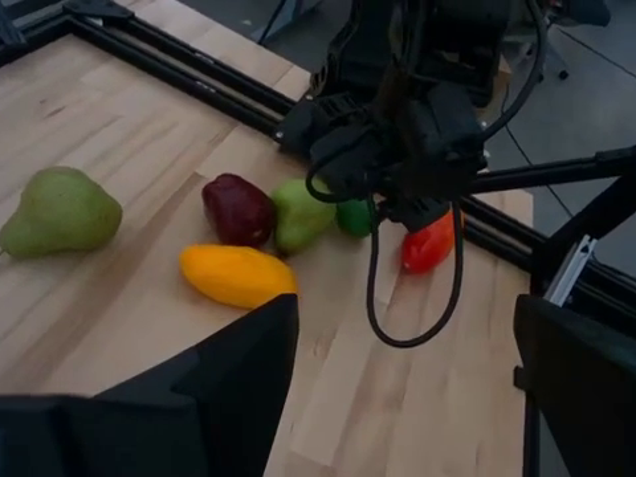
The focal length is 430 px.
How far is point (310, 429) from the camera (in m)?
0.398
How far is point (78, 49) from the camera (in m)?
0.553
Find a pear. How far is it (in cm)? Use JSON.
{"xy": [65, 219], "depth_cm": 36.2}
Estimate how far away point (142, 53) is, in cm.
57.5
